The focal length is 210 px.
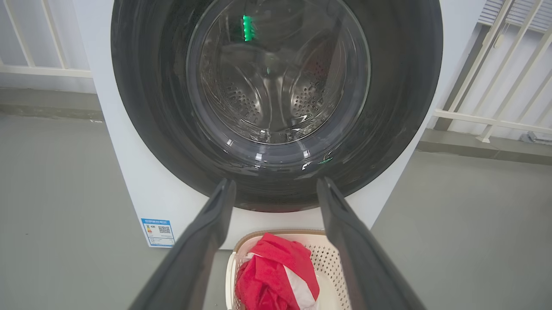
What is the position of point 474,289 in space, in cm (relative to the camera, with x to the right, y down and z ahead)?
(57.7, 40.7, 56.7)

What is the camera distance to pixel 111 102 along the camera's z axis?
36.3cm

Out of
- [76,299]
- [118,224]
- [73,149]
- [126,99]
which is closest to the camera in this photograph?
[126,99]

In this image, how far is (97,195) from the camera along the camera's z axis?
2.362 feet

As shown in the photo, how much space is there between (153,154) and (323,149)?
1.112 ft

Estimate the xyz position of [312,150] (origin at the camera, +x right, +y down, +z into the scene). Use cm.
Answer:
(7.5, 0.4, 42.8)

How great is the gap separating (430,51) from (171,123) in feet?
1.36

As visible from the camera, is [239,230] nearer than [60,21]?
Yes

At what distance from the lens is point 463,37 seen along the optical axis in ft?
1.06

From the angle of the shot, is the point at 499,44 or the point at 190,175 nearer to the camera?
the point at 190,175

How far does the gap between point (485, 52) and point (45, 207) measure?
2114 millimetres

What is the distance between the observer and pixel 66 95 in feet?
3.48

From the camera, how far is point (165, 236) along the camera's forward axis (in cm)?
54.5

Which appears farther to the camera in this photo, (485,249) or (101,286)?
(485,249)

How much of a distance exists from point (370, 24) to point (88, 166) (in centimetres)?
106.5

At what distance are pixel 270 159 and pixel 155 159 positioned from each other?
23.1 cm

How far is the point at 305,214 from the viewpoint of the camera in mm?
511

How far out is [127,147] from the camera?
0.41 metres

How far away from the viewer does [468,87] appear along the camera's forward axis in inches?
48.80

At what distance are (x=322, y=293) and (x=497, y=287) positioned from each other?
0.55 m

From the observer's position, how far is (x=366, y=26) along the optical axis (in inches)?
11.63

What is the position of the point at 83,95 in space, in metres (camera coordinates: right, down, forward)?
(-1.025, -0.288, 1.086)

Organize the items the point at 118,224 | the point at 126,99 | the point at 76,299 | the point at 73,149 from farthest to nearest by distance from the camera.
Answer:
the point at 73,149
the point at 118,224
the point at 76,299
the point at 126,99
